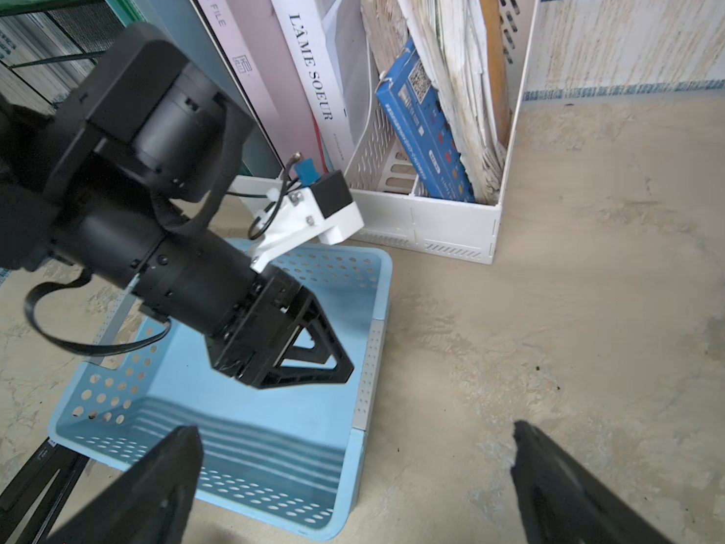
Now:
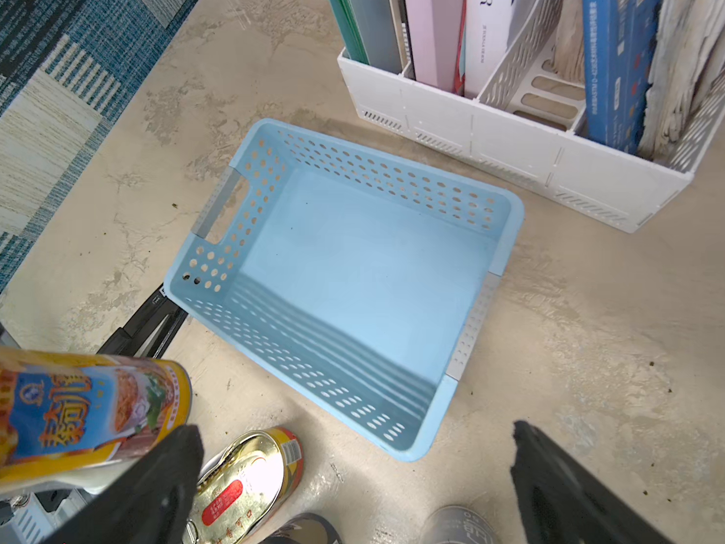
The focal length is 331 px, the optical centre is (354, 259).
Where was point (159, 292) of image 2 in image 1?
[47, 443]
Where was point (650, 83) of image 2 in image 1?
[459, 152]
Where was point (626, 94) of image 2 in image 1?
[443, 161]
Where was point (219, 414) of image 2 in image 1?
out of view
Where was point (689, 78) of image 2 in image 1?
[480, 144]
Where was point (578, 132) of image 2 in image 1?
[419, 194]
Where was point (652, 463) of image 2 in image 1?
hidden
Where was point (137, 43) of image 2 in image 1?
hidden
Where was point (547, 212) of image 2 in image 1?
[425, 263]
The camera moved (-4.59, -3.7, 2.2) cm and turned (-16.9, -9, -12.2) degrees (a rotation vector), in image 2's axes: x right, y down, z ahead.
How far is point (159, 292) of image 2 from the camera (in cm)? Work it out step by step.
Same point in image 1: (47, 443)
Lens distortion: small, but non-square pixels can throw off triangulation
Estimated depth: about 40.4 cm
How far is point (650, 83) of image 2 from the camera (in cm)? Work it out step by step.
Same point in image 1: (459, 152)
Lens distortion: small, but non-square pixels can throw off triangulation
Estimated depth: about 27.2 cm
